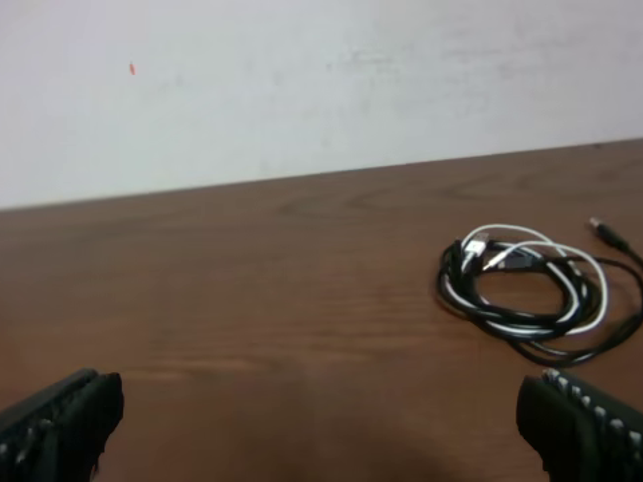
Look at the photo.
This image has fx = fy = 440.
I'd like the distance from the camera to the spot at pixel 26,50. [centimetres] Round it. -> 52 centimetres.
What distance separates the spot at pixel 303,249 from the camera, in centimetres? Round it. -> 46 centimetres.
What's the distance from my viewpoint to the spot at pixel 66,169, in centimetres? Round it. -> 59 centimetres.
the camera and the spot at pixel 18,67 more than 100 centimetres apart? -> No.
